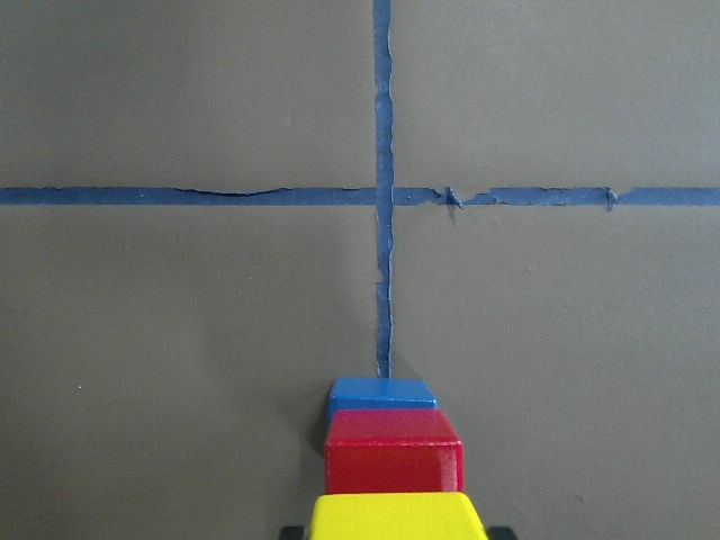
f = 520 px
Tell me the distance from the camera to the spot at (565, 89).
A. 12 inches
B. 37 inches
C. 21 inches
A
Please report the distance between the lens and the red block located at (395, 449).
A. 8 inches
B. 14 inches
A
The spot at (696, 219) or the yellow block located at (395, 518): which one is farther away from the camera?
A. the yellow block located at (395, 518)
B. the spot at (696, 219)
B
